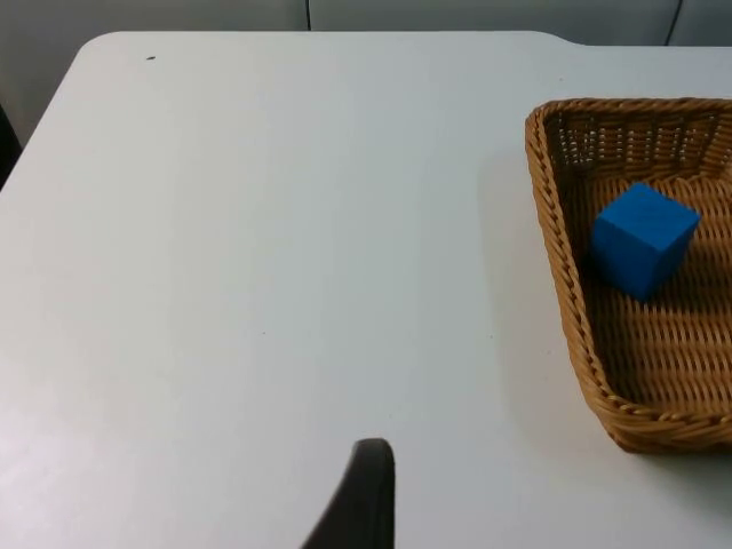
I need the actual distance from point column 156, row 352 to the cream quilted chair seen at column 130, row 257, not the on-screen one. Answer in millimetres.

not in view

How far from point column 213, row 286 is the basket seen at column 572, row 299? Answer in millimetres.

260

